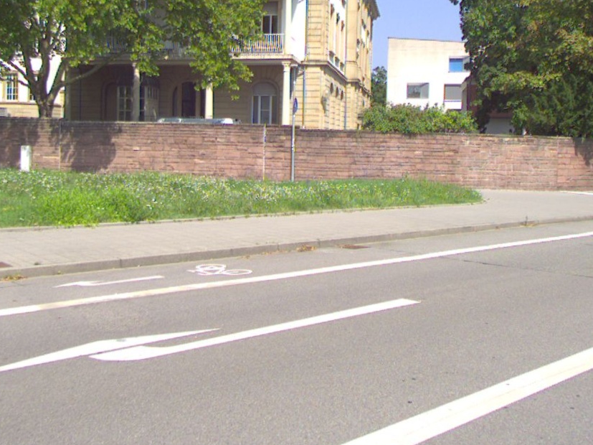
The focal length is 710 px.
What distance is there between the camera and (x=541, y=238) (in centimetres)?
1416

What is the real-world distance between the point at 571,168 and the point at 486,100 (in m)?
31.2

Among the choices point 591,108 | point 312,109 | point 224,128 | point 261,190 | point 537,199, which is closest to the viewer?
point 261,190

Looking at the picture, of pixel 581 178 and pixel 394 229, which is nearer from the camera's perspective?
pixel 394 229

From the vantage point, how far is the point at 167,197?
15.9 meters

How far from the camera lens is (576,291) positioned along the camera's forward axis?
336 inches

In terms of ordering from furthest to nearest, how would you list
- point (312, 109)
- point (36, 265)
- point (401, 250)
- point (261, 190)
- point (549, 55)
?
point (312, 109) > point (549, 55) > point (261, 190) > point (401, 250) > point (36, 265)

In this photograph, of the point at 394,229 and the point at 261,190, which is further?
the point at 261,190

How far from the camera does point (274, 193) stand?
17.9 m

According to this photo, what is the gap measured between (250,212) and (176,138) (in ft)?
49.9

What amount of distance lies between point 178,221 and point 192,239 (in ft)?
7.53

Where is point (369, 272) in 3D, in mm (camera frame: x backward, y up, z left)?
(-9590, -618, -942)

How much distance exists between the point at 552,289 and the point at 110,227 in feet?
23.7

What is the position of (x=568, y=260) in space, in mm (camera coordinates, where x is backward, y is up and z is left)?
(-11179, -522, -4051)

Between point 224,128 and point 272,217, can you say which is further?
point 224,128

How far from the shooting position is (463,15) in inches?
1561

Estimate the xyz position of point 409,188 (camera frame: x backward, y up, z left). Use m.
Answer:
(-20.04, 0.93, -3.09)

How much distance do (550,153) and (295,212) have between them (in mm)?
19491

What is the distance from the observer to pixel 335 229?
1355cm

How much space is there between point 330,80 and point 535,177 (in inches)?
608

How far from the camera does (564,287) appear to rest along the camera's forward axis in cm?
882

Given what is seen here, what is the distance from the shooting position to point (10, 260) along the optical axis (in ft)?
29.3

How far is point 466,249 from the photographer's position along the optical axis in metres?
12.2
